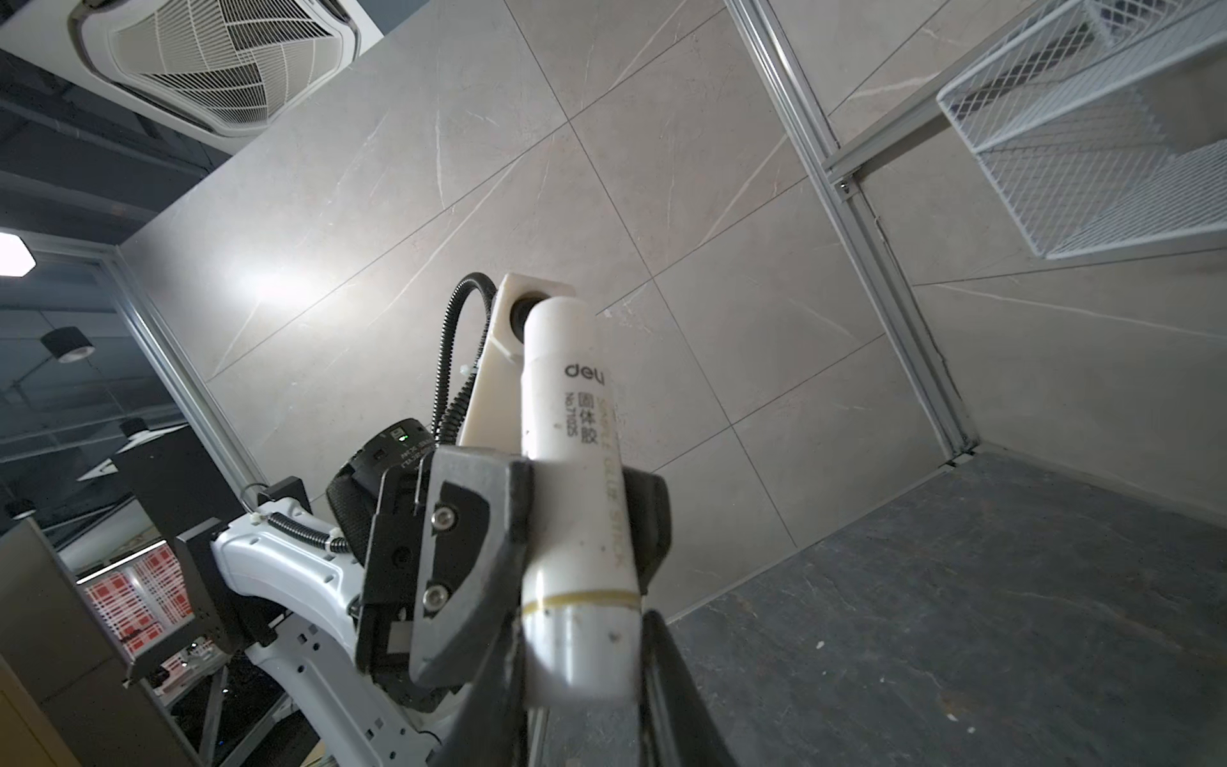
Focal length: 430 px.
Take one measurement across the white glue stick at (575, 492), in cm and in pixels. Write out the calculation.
True size: about 8.9 cm
Edge pixels: (568, 297), (584, 701)
Size in the image = sqrt((584 - 568)^2 + (701 - 297)^2) = 404 px
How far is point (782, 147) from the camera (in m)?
0.645
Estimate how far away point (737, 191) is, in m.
0.655
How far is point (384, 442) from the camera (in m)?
0.232
